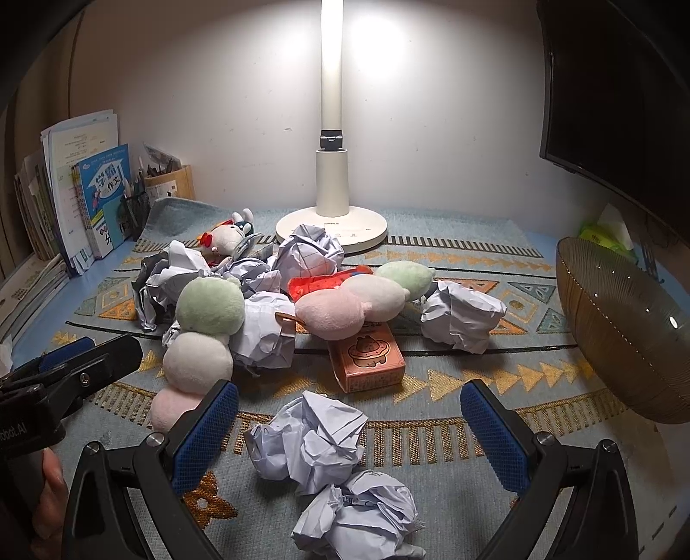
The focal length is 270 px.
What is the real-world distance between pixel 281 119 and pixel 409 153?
219 mm

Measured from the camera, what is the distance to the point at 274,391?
0.561 ft

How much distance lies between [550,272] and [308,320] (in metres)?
0.355

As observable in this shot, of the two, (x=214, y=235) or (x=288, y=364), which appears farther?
(x=214, y=235)

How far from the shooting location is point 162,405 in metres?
0.123

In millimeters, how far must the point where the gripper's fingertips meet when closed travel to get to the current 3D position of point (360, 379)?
35

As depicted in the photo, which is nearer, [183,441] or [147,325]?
[183,441]

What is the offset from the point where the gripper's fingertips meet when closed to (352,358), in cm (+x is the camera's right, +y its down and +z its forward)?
(0.2, -0.2, 4.0)

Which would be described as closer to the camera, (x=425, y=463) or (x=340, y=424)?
(x=340, y=424)

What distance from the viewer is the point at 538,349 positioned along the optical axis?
19.5 cm

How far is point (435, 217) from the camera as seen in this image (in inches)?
17.02

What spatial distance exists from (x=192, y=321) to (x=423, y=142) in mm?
416

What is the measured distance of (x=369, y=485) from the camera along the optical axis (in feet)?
0.293

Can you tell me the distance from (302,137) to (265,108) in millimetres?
88

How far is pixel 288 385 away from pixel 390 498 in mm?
109

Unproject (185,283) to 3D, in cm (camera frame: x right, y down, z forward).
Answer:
(-12.3, -1.7, 17.4)

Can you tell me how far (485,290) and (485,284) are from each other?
0.038 ft

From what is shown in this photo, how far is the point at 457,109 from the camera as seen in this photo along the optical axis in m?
0.319

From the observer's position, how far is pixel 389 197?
42.6 cm

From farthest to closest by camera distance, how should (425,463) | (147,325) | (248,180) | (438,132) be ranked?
(248,180)
(438,132)
(147,325)
(425,463)

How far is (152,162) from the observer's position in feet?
1.186

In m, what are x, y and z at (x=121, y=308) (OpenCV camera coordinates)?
(-0.276, 0.003, 0.238)

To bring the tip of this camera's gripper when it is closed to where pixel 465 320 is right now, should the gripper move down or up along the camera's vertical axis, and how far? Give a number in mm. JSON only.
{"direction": "up", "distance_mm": 27}

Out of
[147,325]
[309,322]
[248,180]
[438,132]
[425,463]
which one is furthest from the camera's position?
[248,180]

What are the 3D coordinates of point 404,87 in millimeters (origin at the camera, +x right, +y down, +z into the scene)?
(89, -345, 307)

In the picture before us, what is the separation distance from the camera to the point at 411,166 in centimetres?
39.1

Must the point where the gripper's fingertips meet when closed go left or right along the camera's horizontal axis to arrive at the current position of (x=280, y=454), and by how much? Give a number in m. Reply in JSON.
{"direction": "left", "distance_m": 0.034}
